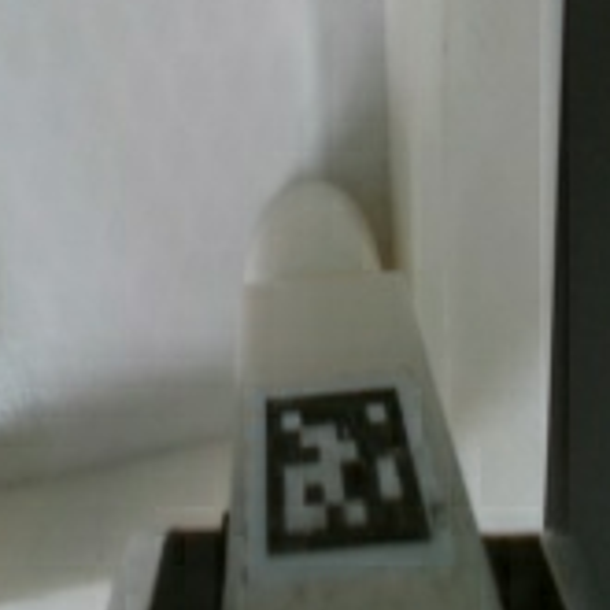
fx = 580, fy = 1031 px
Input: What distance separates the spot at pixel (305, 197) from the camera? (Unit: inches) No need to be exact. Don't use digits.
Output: five inches
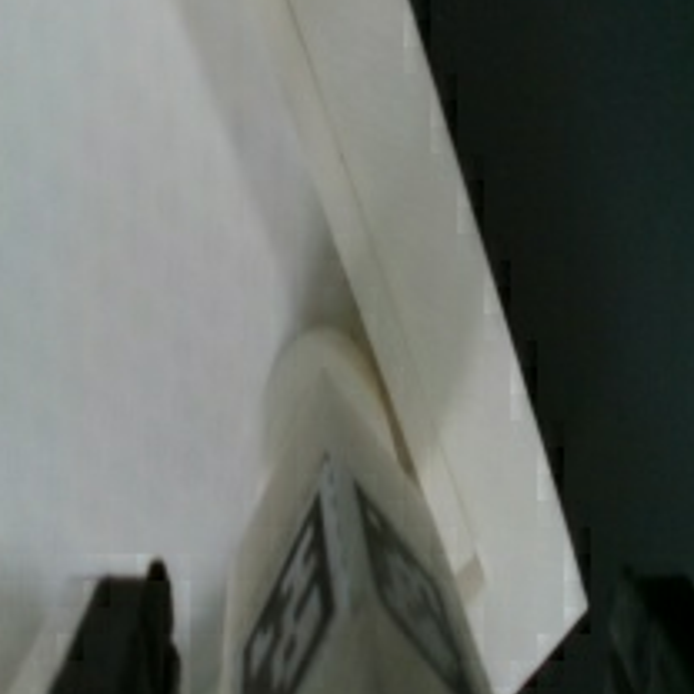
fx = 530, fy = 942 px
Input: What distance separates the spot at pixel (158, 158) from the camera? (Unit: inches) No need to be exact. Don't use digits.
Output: five inches
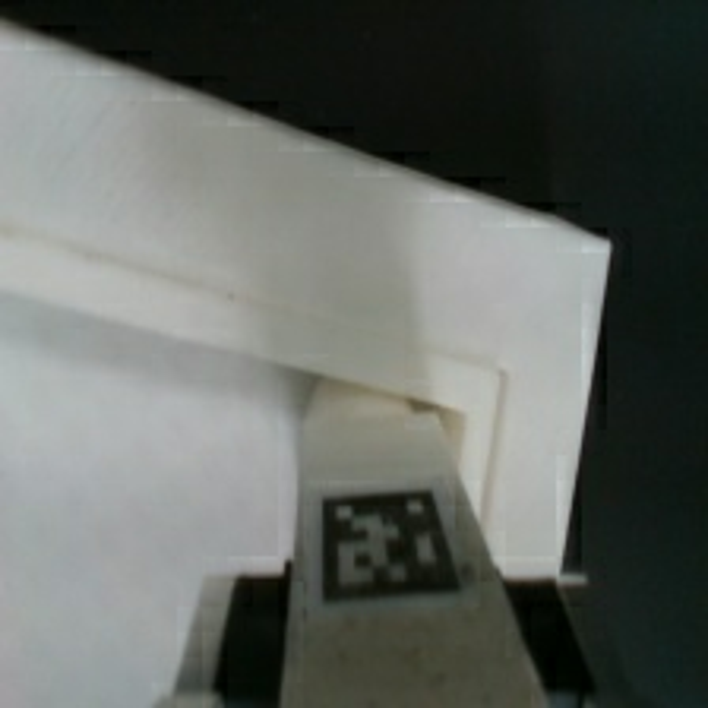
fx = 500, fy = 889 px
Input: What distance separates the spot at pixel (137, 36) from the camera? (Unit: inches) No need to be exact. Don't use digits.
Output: five inches
